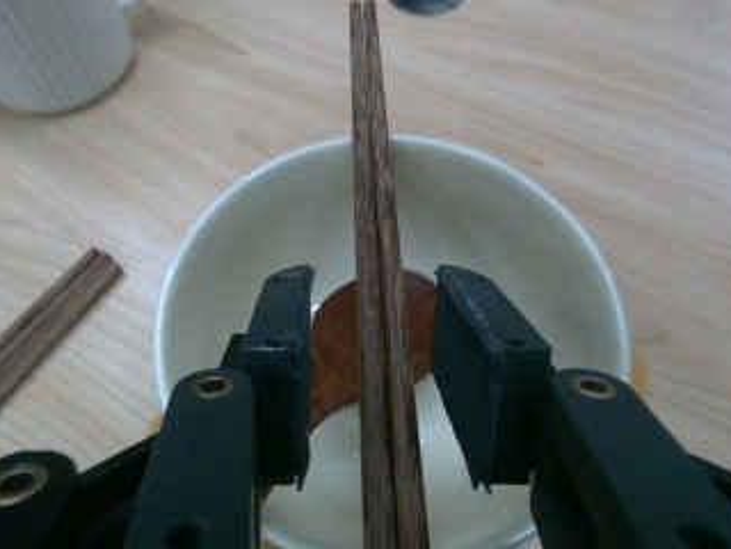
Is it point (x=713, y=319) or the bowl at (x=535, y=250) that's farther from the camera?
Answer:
point (x=713, y=319)
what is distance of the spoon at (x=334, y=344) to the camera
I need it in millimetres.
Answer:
around 149 millimeters
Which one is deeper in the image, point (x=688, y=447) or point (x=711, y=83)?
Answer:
point (x=711, y=83)
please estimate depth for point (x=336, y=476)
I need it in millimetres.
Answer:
around 171 millimeters
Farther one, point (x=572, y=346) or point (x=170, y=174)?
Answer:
point (x=170, y=174)
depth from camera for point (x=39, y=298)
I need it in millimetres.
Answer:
around 203 millimeters
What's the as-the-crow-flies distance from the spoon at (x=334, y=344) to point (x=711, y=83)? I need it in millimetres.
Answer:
around 255 millimeters
